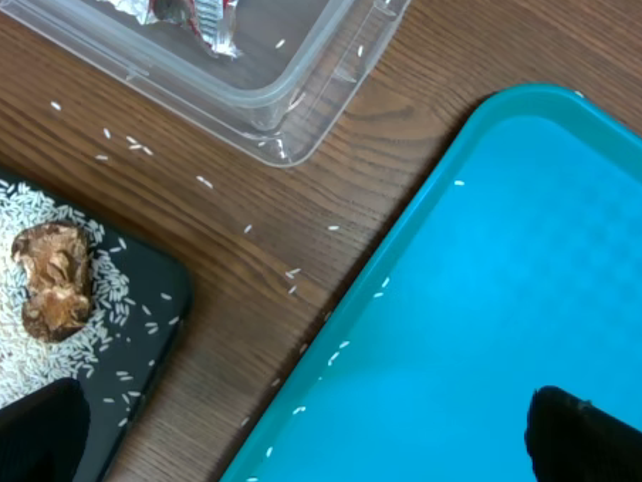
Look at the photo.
Out of the surface at (260, 245) and the surface at (22, 401), closest to the camera is the surface at (22, 401).
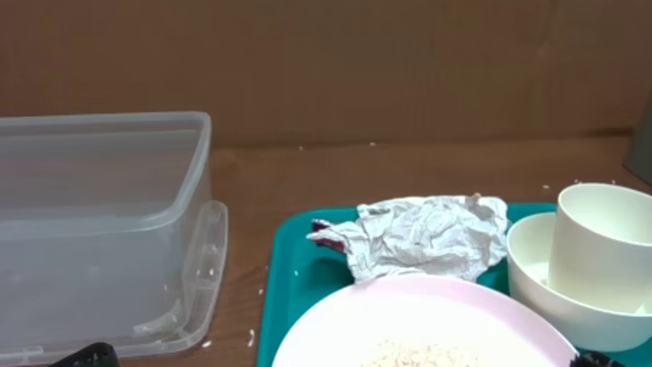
Out of the surface at (131, 255) and the surface at (383, 51), closest to the camera is the surface at (131, 255).
